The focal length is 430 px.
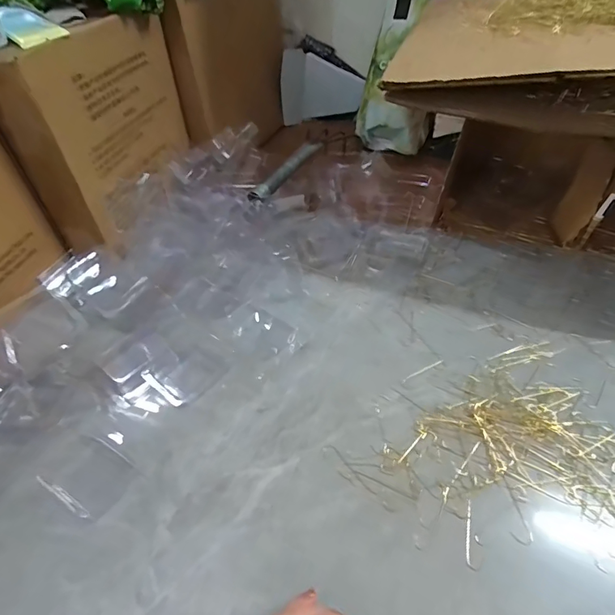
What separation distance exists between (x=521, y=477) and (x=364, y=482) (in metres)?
0.14

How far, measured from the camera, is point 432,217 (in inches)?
25.29

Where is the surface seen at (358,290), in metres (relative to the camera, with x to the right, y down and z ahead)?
(0.066, -0.022, 0.557)

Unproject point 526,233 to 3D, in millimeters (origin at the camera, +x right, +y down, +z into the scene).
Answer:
(320, -108, 626)

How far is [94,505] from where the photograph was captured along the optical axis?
38.0 cm

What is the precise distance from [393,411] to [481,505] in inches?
4.34

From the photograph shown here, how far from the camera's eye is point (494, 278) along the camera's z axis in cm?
55.9

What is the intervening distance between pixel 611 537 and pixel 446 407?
15.8 centimetres

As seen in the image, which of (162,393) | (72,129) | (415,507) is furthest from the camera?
(72,129)

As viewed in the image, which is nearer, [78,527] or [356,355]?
[78,527]

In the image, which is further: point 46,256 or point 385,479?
point 46,256

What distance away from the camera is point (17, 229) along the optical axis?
533 mm

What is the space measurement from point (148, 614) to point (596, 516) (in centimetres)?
36.1

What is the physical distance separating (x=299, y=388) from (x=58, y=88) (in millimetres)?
425

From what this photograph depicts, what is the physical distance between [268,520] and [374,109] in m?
0.71

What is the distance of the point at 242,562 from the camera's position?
34.1 centimetres

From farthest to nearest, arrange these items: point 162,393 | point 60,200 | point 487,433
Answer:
point 60,200
point 162,393
point 487,433

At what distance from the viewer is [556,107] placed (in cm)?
45.5

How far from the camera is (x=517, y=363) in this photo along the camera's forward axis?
0.46m

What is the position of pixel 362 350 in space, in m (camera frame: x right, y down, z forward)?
(0.063, 0.049, 0.486)

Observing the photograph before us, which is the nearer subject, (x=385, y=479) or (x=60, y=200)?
(x=385, y=479)

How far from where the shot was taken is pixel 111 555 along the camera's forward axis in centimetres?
34.9

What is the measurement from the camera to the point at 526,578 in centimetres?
32.4
